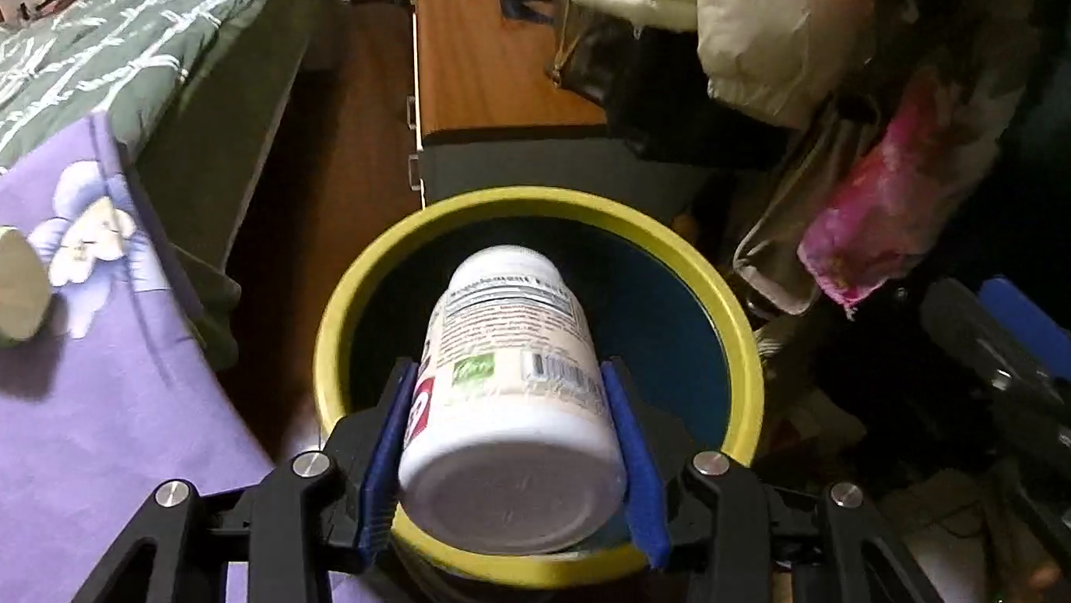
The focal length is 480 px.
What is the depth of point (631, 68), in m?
0.379
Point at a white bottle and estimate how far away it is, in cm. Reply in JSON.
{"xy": [508, 414], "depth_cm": 7.9}
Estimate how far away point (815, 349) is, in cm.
34.7
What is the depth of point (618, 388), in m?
0.100
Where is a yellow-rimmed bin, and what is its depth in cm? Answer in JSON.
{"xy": [352, 305], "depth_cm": 24.4}
